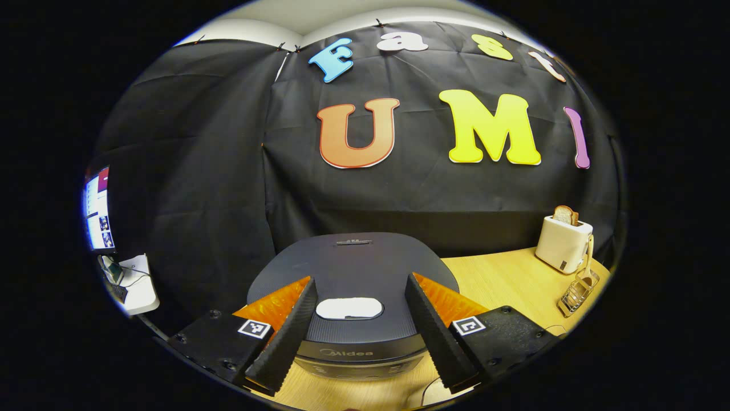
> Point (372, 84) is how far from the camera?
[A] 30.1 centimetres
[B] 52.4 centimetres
[B]
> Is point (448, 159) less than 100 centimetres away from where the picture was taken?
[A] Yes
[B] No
[A]
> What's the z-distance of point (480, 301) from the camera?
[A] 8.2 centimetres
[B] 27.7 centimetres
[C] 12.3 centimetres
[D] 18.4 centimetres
[B]
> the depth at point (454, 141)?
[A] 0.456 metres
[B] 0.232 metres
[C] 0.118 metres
[A]
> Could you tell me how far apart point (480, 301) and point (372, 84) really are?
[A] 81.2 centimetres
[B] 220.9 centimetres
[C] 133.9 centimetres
[A]
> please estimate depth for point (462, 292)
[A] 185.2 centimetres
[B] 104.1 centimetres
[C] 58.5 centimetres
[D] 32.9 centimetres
[D]
